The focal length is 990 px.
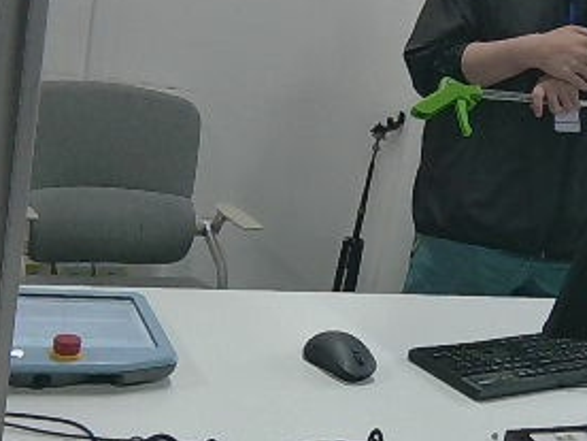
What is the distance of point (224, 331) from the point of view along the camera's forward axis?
4.366 ft

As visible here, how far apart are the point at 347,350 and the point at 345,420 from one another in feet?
0.532

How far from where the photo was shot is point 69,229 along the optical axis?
96.28 inches

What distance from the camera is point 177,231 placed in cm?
258.4

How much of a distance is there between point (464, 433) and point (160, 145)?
158.7 centimetres

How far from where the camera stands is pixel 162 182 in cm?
257.9

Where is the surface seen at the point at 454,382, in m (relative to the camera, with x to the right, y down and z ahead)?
(0.208, 0.210, 1.265)

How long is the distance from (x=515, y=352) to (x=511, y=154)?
1.643 feet

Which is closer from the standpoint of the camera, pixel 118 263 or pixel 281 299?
pixel 281 299

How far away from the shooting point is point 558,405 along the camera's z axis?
126.1 cm

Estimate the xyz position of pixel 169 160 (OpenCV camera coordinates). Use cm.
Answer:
(-31.4, -15.0, 257.5)

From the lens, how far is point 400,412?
45.69 inches

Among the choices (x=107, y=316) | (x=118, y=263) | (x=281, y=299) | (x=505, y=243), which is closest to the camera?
(x=107, y=316)

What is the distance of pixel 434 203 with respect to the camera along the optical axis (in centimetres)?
185.1

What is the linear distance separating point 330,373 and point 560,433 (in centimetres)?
32.9

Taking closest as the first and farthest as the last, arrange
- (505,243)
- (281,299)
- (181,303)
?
(181,303)
(281,299)
(505,243)

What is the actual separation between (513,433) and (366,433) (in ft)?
0.570

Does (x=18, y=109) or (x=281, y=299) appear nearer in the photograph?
(x=18, y=109)

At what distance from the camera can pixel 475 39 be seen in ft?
5.832

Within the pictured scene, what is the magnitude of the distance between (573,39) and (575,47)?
1.6cm

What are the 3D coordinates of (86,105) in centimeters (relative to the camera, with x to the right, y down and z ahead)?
(-49.6, -27.4, 246.2)

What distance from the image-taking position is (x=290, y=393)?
1166 millimetres

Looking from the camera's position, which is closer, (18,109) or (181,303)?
(18,109)
